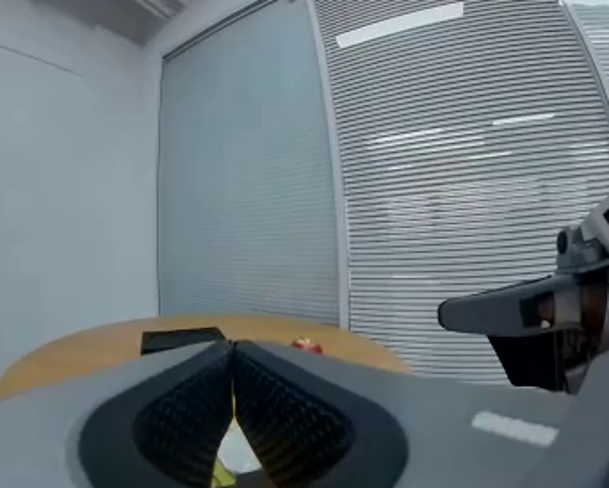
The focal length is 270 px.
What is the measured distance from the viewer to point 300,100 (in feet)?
3.68

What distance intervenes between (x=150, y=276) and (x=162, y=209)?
0.43m

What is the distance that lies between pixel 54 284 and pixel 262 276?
112.1 cm

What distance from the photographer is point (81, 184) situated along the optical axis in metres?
1.17

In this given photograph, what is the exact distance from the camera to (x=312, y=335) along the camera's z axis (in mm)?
904

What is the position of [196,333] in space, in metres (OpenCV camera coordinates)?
(-0.262, 0.234, 0.632)

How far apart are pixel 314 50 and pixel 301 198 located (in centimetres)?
70.1

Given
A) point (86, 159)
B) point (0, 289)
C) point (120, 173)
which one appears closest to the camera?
point (0, 289)

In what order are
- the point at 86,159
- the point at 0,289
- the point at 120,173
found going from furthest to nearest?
the point at 120,173
the point at 86,159
the point at 0,289

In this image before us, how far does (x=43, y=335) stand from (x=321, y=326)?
1386 mm

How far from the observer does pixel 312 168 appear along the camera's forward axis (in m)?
1.11

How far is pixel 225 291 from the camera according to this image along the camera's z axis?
4.222ft

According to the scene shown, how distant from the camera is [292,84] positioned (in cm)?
113.0

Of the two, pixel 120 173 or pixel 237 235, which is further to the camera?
pixel 120 173

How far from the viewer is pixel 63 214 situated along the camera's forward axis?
3.548ft

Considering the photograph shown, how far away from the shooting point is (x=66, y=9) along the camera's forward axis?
3.041 feet

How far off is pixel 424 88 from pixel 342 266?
2.468ft

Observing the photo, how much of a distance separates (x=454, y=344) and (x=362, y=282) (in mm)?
402

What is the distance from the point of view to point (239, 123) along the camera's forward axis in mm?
1240

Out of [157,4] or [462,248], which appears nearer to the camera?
[462,248]

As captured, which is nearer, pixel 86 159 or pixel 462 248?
pixel 462 248

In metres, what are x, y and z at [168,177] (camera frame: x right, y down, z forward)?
(-0.807, -0.399, 1.436)

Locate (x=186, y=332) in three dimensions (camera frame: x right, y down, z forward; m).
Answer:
(-0.296, 0.237, 0.641)
